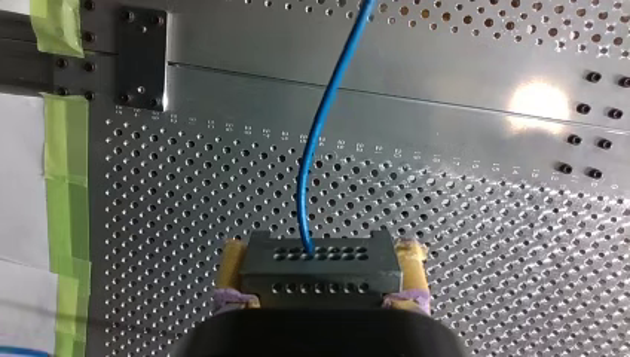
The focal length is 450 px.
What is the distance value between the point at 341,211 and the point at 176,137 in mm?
195

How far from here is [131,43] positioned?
0.453 meters

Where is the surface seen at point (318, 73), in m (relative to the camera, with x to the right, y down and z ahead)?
(0.002, -0.118, 0.448)

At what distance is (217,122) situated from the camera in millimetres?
472

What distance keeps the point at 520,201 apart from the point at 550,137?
0.229ft

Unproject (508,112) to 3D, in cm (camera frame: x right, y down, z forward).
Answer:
(18.9, -7.8, 44.3)

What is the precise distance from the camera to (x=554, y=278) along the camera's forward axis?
486 millimetres

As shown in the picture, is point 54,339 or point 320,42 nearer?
point 320,42

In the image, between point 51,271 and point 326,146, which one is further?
point 51,271

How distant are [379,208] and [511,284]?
0.552 ft

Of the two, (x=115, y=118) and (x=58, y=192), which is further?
(x=58, y=192)

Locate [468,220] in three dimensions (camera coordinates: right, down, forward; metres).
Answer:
(0.162, 0.032, 0.477)

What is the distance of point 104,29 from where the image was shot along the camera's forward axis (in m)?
0.455

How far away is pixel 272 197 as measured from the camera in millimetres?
489

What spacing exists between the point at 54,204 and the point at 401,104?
1.330 feet

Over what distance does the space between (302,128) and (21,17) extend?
311 mm

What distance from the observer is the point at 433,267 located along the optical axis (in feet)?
1.627

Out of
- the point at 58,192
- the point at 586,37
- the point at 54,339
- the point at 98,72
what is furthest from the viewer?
the point at 54,339

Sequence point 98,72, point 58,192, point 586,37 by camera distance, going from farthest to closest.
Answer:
point 58,192 > point 98,72 > point 586,37

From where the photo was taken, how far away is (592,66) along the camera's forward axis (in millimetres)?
423

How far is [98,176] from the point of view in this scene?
50.1cm

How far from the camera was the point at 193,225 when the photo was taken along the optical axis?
0.508 metres

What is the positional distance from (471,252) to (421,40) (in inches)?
8.96
